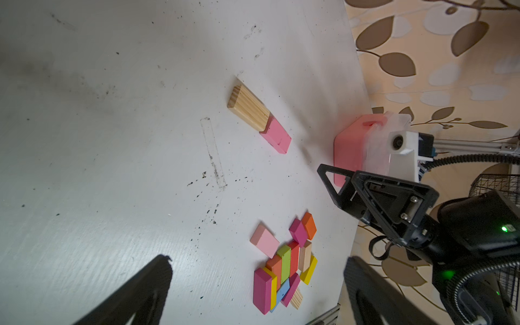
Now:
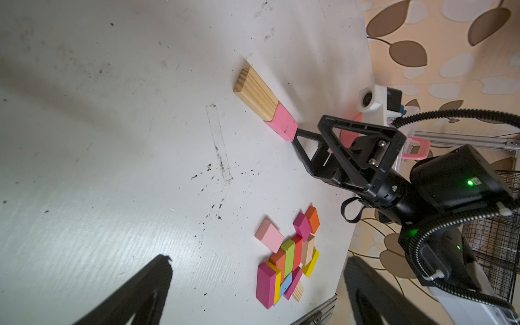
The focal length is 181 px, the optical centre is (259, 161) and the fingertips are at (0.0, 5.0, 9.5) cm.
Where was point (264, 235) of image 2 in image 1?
[258, 240]
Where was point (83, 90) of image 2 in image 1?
[92, 109]
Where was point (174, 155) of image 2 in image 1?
[171, 164]
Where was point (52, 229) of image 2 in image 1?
[62, 230]
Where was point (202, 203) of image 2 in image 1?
[197, 208]
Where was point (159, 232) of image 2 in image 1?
[157, 235]
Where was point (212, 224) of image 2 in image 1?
[207, 228]
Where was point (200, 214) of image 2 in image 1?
[196, 219]
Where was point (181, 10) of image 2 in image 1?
[179, 36]
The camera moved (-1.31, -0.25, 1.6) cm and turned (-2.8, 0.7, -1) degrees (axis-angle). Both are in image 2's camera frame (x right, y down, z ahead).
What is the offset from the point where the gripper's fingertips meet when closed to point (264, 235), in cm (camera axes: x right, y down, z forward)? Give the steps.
Same point in image 1: (258, 240)
Lens distortion: small
Corrected for the turn = (258, 240) rotated by (2.8, -0.7, 1) degrees = (255, 230)
Disparity in x = 255 - 264 = -9 px, too small to triangulate
Depth: about 27.1 cm
Right of the camera: about 0.8 cm
Down from the camera: about 10.3 cm
From the fingertips = (right, down, depth) - fingertips = (0.8, 10.3, 27.1) - (0.0, 5.0, 9.5) = (0.8, 5.3, 17.6) cm
Would closing now pinch that exact spot? no
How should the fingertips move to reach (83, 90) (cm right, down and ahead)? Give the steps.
Same point in image 1: (92, 109)
Lens distortion: small
Corrected for the turn = (92, 109) rotated by (2.8, -0.7, 1) degrees = (86, 96)
Disparity in y = 96 - 90 = 6 px, too small to triangulate
Depth: about 11.8 cm
Right of the camera: about -11.4 cm
Down from the camera: about -4.4 cm
From the fingertips = (right, down, depth) - fingertips = (-11.4, -4.4, 11.8) - (0.0, 5.0, 9.5) = (-11.4, -9.4, 2.3) cm
Would closing now pinch that exact spot? no
